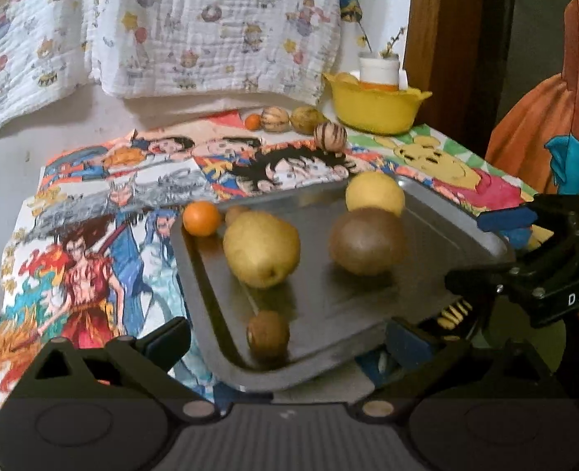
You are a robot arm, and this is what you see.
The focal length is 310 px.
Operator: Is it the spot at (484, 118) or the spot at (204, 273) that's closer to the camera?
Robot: spot at (204, 273)
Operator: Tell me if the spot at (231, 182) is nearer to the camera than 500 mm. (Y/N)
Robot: Y
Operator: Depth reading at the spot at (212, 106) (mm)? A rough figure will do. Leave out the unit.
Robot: 520
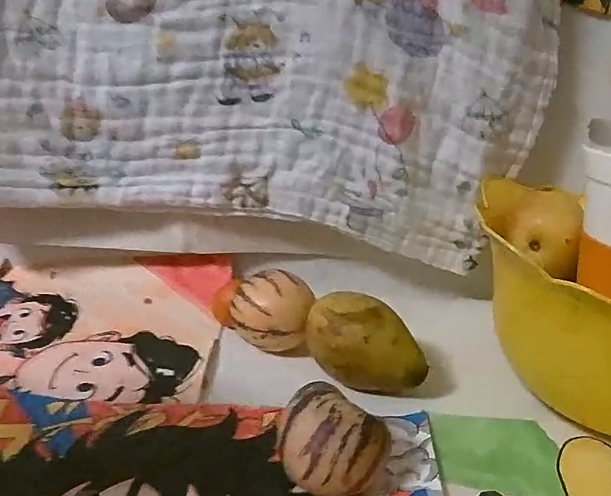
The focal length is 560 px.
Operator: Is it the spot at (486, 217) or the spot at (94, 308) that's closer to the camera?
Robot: spot at (486, 217)
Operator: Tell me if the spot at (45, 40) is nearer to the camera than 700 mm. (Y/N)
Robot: Y
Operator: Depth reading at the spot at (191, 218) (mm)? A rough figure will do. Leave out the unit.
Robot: 400
